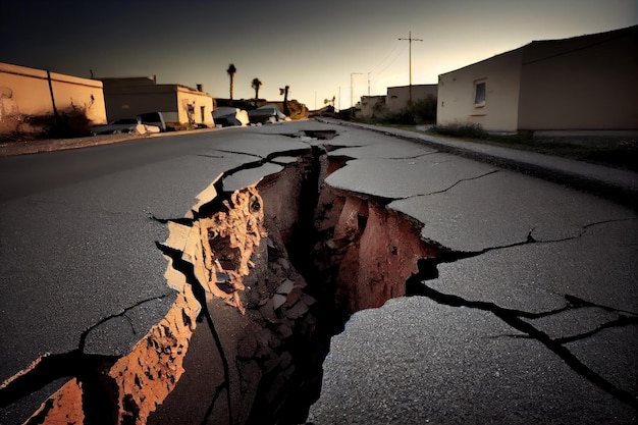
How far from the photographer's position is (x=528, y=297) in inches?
55.3

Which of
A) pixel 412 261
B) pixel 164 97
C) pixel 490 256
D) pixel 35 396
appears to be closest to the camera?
pixel 35 396

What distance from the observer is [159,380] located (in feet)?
5.08

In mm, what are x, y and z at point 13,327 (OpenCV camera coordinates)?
(-1208, 456, 1218)

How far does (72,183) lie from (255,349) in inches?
100

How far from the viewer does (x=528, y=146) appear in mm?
6695

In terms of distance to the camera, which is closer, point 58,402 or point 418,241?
point 58,402

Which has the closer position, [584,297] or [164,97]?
[584,297]

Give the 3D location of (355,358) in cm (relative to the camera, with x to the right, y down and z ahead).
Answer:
(13, 53, 111)

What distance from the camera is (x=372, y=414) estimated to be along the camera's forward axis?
2.98 feet

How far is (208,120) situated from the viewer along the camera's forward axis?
22.3 metres

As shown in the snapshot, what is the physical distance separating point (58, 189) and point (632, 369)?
4.17 m

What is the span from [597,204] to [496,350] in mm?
2465

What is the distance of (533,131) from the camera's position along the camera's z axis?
10219 millimetres

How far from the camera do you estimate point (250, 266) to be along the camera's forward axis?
3.65m

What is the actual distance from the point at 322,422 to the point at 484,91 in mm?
14287

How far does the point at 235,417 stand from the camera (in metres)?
2.19

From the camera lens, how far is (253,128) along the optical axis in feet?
36.1

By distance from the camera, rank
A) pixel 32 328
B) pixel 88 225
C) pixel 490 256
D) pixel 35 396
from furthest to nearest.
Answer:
pixel 88 225 > pixel 490 256 > pixel 32 328 > pixel 35 396

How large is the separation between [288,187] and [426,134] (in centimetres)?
718

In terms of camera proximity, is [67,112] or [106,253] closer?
[106,253]

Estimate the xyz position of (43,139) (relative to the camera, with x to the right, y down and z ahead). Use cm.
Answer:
(-671, -179, 750)

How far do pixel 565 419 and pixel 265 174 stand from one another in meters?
3.65
